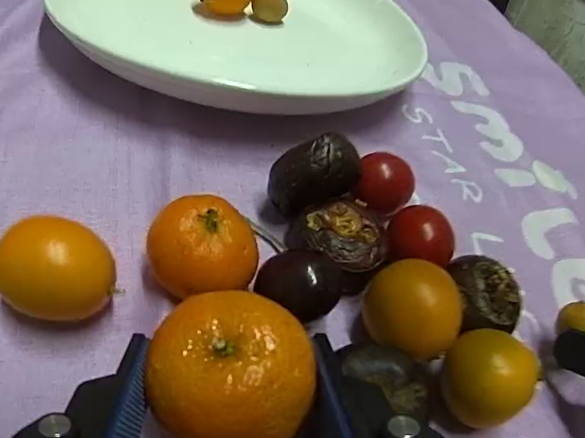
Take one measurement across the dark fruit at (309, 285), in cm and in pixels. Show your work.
Real size ≈ 2.7 cm
Opposite edges: (268, 260), (337, 303)
Apparent size = √((337 - 268)² + (303 - 260)²) = 81 px
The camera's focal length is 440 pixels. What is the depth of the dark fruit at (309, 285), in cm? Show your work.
Depth = focal length × real size / apparent size = 440 × 2.7 / 81 = 14.7 cm
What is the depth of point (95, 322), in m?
0.141
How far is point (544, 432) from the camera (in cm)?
13.1
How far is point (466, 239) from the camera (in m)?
0.196
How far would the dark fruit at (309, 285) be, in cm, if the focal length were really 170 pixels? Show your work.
Depth = focal length × real size / apparent size = 170 × 2.7 / 81 = 5.7 cm
